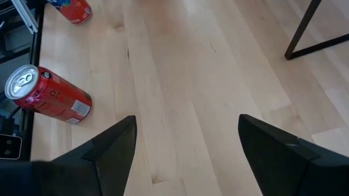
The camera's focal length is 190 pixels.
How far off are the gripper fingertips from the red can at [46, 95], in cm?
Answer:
24.5 centimeters
